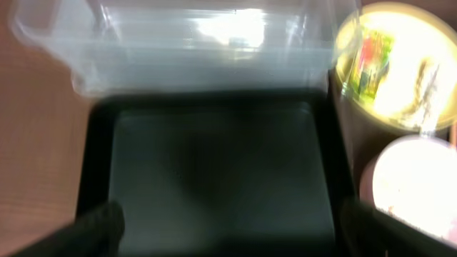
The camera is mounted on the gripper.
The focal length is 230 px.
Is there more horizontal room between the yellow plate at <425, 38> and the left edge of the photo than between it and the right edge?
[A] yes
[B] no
A

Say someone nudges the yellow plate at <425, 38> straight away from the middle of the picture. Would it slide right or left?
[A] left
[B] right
B

